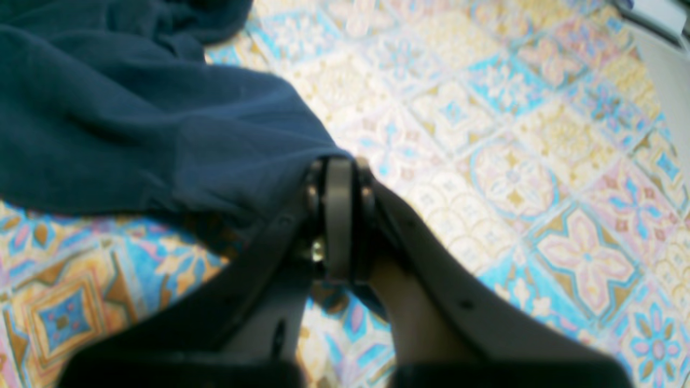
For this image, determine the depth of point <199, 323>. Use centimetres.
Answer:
5.2cm.
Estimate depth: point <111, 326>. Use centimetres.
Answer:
19.0cm.
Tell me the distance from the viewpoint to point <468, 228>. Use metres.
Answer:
0.256m.
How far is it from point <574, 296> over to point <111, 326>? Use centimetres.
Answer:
34.1cm.
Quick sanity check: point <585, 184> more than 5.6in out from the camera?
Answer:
Yes.
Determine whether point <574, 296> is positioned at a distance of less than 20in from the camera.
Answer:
Yes.
